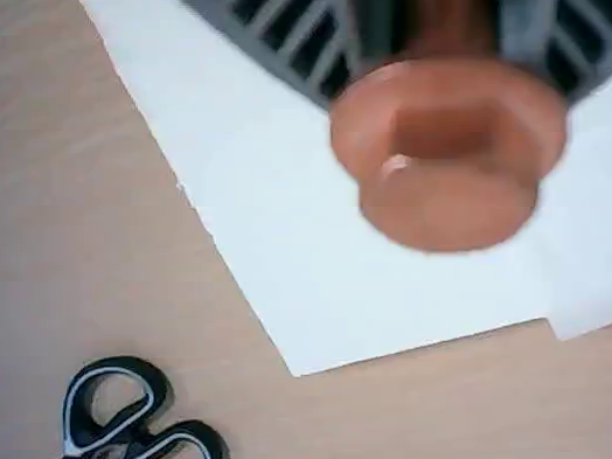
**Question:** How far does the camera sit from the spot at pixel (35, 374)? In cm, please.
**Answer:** about 27.1 cm

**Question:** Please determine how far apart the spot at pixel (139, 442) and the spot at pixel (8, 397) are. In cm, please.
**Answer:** about 7.7 cm

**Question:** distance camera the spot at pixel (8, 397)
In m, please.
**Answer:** about 0.274 m

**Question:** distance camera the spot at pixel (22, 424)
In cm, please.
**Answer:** about 27.4 cm

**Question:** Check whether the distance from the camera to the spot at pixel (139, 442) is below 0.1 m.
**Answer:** no

